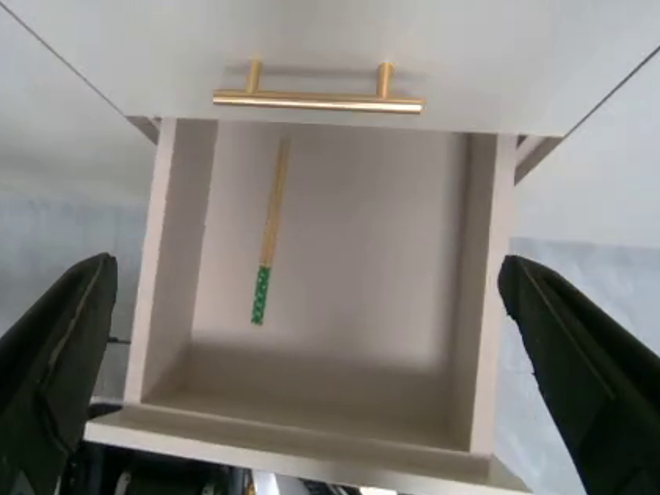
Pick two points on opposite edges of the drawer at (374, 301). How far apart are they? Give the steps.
True size ≈ 35.7 cm
Edge pixels: (142, 264), (501, 322)
Apparent size = √((501 − 142)² + (322 − 264)²) = 364 px
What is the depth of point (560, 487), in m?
0.851
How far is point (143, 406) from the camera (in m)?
0.534
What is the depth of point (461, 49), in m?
0.286
